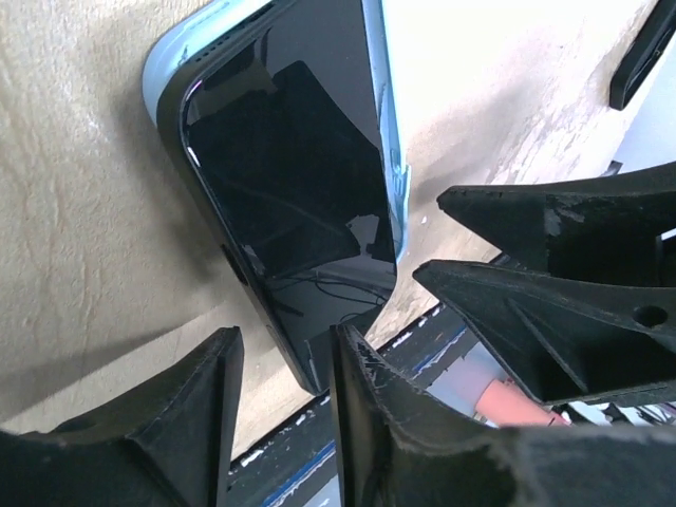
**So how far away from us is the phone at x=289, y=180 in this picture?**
About 12.3 cm.

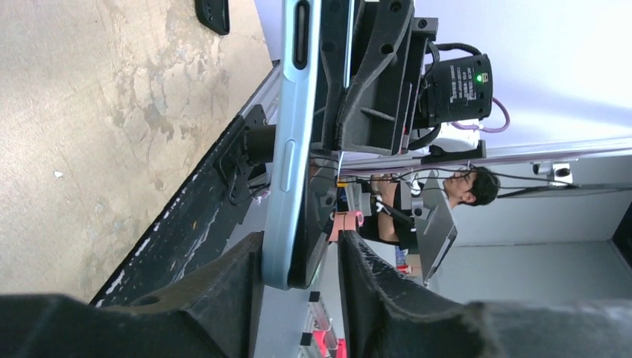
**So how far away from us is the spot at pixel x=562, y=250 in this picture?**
About 316.5 cm.

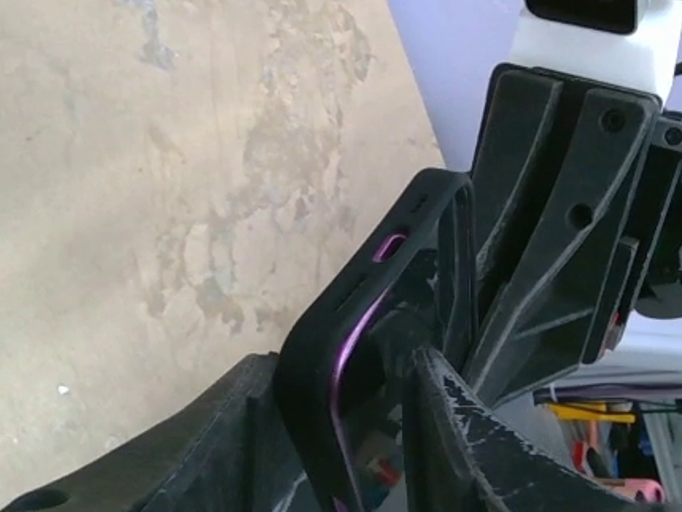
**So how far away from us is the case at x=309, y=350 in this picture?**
About 13.6 cm.

